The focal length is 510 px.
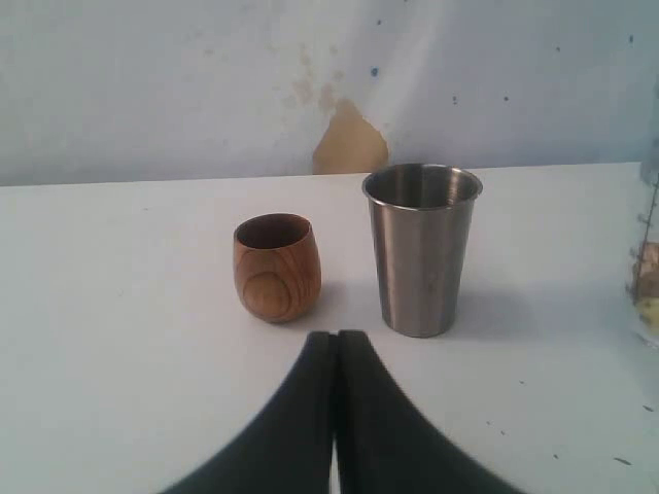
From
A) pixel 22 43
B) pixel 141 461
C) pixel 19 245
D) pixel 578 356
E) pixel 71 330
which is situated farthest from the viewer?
pixel 22 43

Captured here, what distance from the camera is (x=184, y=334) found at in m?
0.411

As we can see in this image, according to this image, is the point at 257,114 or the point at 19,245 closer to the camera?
the point at 19,245

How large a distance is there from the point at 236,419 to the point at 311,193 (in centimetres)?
37.2

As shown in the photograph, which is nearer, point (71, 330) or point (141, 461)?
point (141, 461)

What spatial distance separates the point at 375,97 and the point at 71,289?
0.430 metres

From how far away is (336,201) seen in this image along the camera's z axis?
638 mm

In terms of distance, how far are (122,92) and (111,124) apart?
0.049 meters

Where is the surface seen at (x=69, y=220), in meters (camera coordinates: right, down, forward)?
(-0.311, -0.005, 0.615)

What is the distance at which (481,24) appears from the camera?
0.632 meters

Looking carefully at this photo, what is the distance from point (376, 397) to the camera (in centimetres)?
8.5

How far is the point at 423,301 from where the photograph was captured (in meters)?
0.377

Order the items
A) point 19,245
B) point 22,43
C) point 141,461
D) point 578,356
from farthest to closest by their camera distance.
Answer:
point 22,43
point 19,245
point 578,356
point 141,461

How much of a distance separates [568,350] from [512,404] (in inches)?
3.01

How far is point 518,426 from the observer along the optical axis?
0.316m

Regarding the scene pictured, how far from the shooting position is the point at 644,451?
29.6 centimetres

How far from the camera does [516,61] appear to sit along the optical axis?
2.139 feet

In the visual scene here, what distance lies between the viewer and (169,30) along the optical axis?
0.644 metres

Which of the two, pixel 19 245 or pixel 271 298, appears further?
pixel 19 245

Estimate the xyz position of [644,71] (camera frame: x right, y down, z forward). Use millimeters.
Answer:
(404, -195, 654)

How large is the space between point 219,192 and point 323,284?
270 mm

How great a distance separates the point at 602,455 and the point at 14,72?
76.0 cm

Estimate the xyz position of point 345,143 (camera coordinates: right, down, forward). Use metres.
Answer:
(0.025, -0.113, 0.707)
